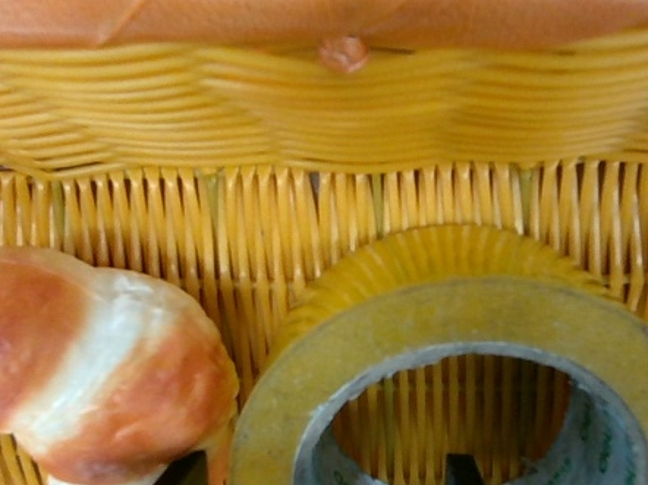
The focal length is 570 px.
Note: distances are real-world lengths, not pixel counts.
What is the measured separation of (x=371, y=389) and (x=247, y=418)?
2.35 inches

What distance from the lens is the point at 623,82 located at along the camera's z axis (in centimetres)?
10.9

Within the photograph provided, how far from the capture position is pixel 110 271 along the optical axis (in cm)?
14.5

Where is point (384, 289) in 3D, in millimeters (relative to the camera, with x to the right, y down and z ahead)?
(13, 10, 118)

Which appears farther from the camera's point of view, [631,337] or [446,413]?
[446,413]

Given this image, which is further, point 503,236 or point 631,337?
point 503,236

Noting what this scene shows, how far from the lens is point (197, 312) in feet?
0.503

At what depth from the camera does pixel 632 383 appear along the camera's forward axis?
0.375ft

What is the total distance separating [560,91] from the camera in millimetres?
113

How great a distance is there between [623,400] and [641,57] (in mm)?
70

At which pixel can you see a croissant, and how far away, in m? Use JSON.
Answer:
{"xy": [62, 350], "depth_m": 0.129}

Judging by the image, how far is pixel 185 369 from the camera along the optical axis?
0.141 meters

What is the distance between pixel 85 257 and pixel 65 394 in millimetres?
55

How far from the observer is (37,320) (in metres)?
0.130

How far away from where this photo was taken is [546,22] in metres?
0.094

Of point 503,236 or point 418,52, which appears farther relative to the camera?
point 503,236

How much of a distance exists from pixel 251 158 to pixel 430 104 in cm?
5.5

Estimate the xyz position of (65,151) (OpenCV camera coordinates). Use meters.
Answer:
(-0.066, -0.023, 0.152)
